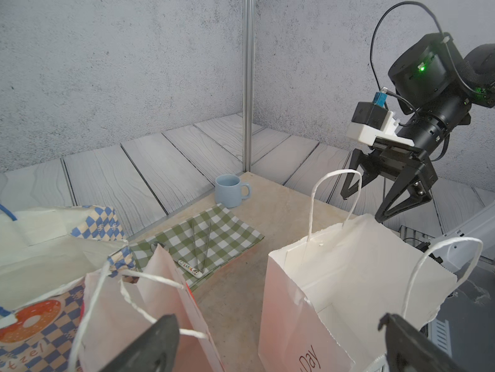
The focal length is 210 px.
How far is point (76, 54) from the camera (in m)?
0.423
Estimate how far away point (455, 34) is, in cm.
52.3
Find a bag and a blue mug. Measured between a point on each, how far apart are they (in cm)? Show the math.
Bag: at (337, 279), depth ≈ 43.2 cm
Blue mug: at (227, 187), depth ≈ 71.4 cm
Gap across the image ≈ 34.1 cm
Depth gap = 71.4 - 43.2 = 28.2 cm
Straight-line distance = √(gap across the image² + depth gap²) = √(34.1² + 28.2²) = 44.2 cm
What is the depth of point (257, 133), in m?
0.940
